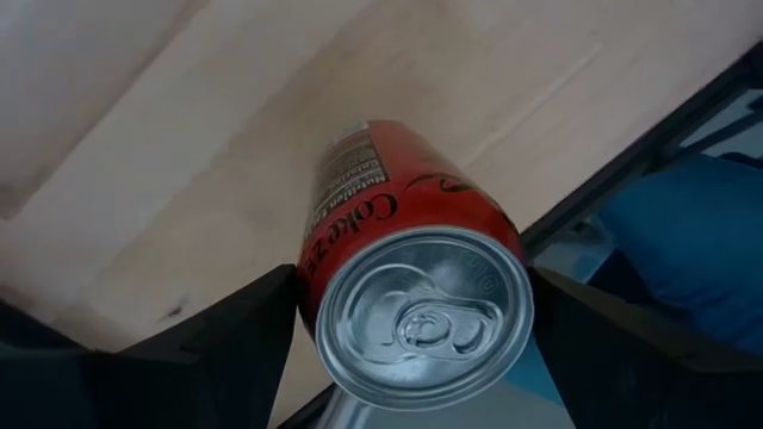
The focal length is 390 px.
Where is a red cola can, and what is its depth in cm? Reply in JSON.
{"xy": [405, 238], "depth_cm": 8.7}
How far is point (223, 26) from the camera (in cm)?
17.2
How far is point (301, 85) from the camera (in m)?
0.185
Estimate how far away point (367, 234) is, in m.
0.089
